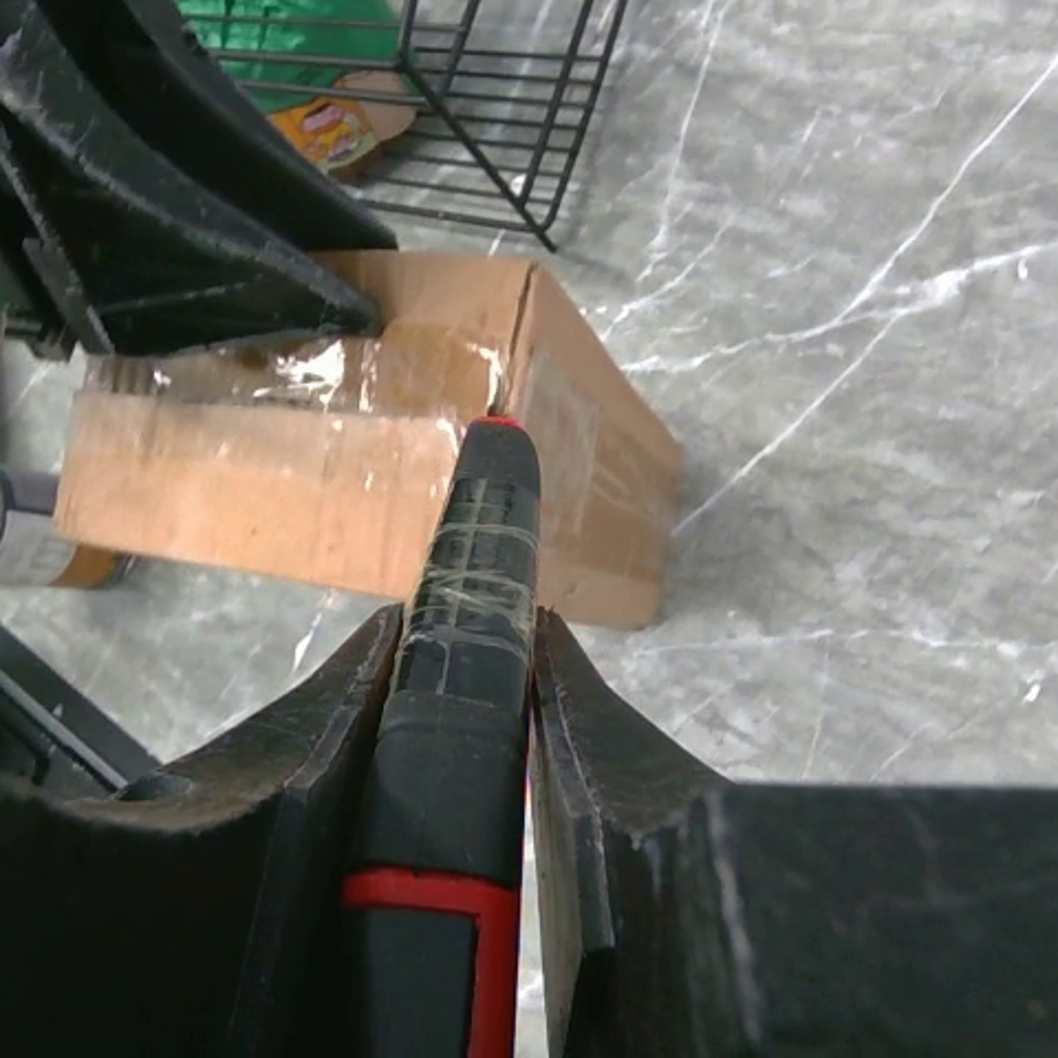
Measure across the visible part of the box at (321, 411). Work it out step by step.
Physical size: about 25.5 cm
Endpoints: (92, 381), (680, 458)
Size in pixels = sqrt((680 - 92)^2 + (458 - 381)^2) = 593 px
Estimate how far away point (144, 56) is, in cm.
22.3
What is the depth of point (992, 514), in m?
0.378
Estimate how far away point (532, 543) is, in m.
0.144
